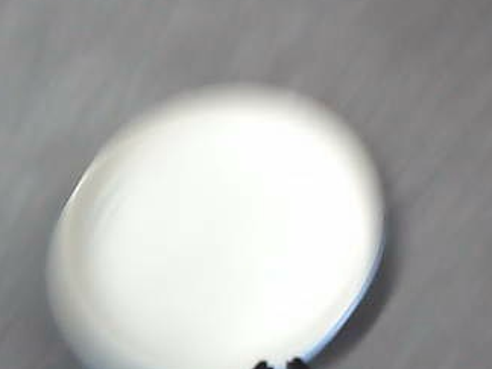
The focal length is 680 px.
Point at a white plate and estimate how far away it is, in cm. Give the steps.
Location: (214, 249)
Endpoints: (59, 326), (369, 158)
Apparent size = √((369 - 59)² + (326 - 158)²) = 353 px
Real size ≈ 24.2 cm
Depth = focal length × real size / apparent size = 680 × 24.2 / 353 = 46.6 cm
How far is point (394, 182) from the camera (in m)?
0.481
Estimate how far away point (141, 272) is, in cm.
44.6
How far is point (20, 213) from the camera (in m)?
0.496
